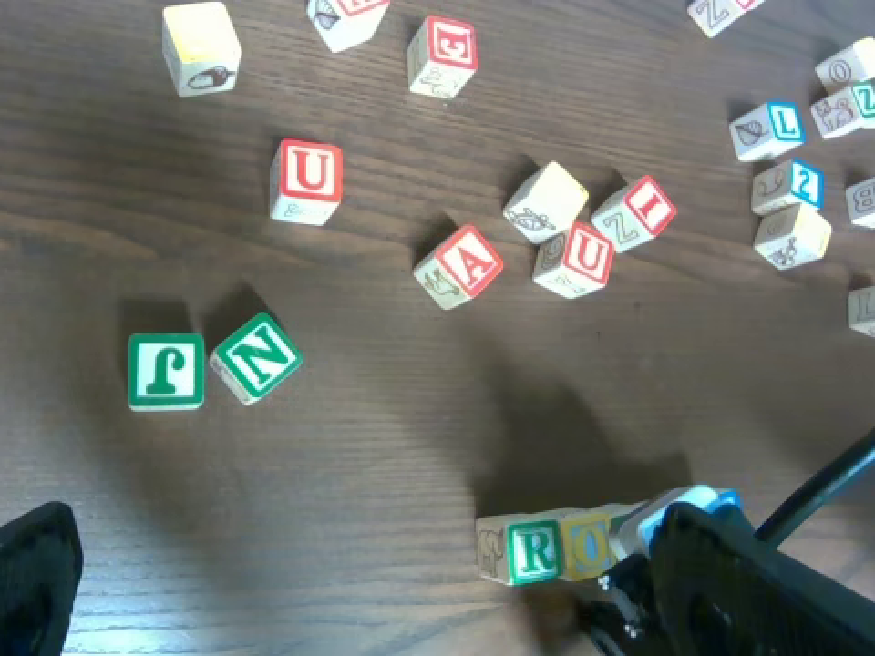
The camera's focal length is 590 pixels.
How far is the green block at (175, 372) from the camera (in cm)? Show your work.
True span ≈ 3.1 cm
Edges: (128, 372), (205, 372)
Apparent span = 205 - 128 = 77 px
Distance = focal length × true span / apparent span = 590 × 3.1 / 77 = 23.8 cm
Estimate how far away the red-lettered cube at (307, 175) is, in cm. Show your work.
True span ≈ 4.0 cm
Edges: (300, 223), (312, 142)
Apparent span = √((312 - 300)² + (223 - 142)²) = 82 px
Distance = focal length × true span / apparent span = 590 × 4.0 / 82 = 28.8 cm
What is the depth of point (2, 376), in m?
0.25
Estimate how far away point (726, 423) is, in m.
0.38
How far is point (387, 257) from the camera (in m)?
0.33
